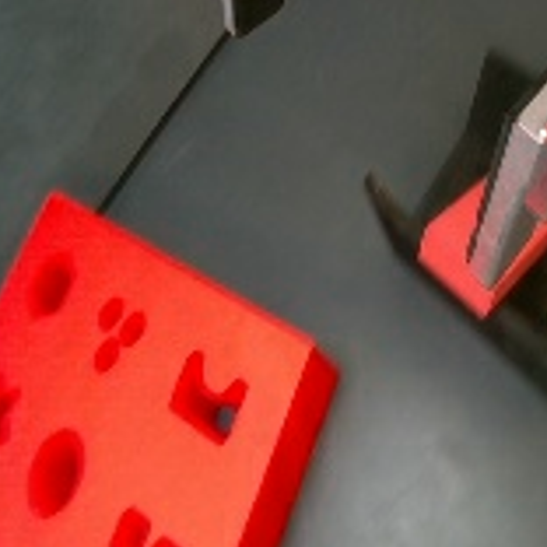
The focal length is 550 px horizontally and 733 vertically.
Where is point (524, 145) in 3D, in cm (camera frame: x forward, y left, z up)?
(9.8, -4.7, 1.8)

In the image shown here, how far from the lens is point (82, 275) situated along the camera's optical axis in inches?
14.76

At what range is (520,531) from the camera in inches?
10.81

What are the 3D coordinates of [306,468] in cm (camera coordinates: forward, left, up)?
(33.0, -2.0, -8.6)

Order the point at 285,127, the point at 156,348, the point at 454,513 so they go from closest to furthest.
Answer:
1. the point at 454,513
2. the point at 156,348
3. the point at 285,127

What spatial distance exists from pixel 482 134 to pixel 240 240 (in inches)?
6.78

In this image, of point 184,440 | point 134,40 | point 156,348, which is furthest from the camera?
point 134,40

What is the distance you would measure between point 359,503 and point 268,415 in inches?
2.67

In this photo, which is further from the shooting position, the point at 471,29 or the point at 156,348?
the point at 471,29

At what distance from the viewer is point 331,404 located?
334 millimetres

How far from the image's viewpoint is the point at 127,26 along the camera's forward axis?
429mm

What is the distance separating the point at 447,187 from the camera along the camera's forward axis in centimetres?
33.2

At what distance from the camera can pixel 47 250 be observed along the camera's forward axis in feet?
1.294

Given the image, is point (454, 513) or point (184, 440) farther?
point (184, 440)

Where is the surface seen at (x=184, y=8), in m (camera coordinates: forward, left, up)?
(0.435, 0.071, 0.158)

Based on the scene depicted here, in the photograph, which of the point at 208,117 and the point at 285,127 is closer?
the point at 285,127

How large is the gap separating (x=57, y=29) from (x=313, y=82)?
0.195 meters

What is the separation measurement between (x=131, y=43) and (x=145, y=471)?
0.249 m

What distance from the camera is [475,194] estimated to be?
27.2 centimetres

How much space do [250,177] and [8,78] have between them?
18.9 centimetres

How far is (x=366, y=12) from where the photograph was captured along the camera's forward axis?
40.2 centimetres

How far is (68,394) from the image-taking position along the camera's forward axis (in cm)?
35.2

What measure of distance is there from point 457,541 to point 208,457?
135 millimetres
